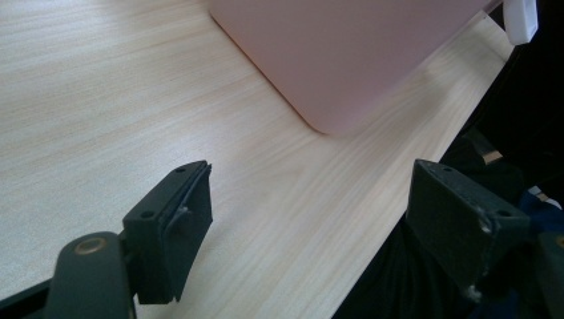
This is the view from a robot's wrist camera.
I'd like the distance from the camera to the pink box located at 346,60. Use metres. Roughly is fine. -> That's 0.17 metres.
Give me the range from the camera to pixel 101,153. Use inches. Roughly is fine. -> About 6 inches from the camera.
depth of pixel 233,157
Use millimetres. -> The camera is 176 millimetres from pixel 233,157.
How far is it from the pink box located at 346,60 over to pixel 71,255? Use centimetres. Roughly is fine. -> My estimate is 16 centimetres.
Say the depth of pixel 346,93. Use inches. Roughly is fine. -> Depth: 7 inches.
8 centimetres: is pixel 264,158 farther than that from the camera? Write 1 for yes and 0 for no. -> 1
